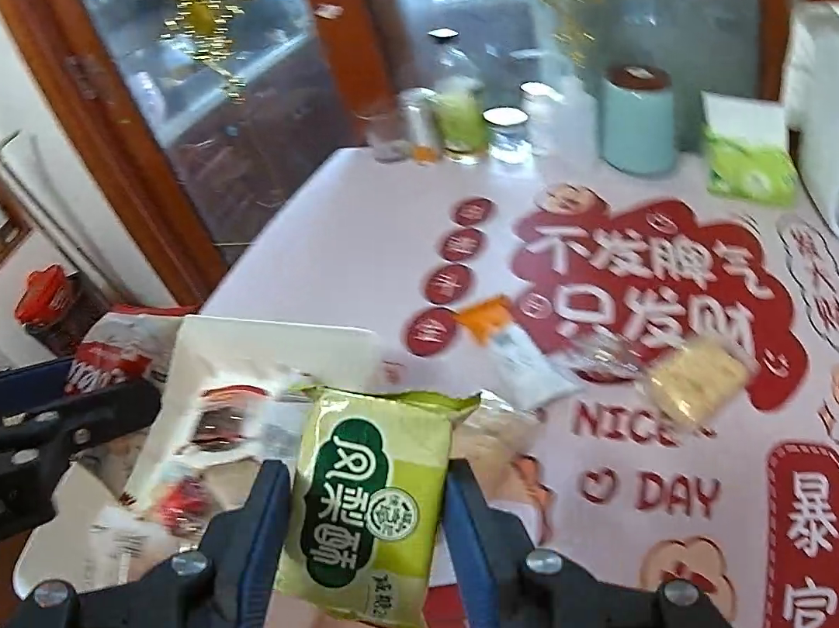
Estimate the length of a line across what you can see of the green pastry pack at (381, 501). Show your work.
Real span: about 3.6 cm
Edge pixels: (294, 482), (439, 515)
Apparent span = sqrt((439 - 294)^2 + (515 - 482)^2) = 149 px
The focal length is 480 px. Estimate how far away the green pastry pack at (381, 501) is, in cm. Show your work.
Depth = focal length * real span / apparent span = 480 * 3.6 / 149 = 11.6 cm
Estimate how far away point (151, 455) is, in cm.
43.6
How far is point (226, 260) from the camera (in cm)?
129.2
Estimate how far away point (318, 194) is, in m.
0.70
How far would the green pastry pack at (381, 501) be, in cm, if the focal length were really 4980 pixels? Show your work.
Depth = focal length * real span / apparent span = 4980 * 3.6 / 149 = 120.3 cm
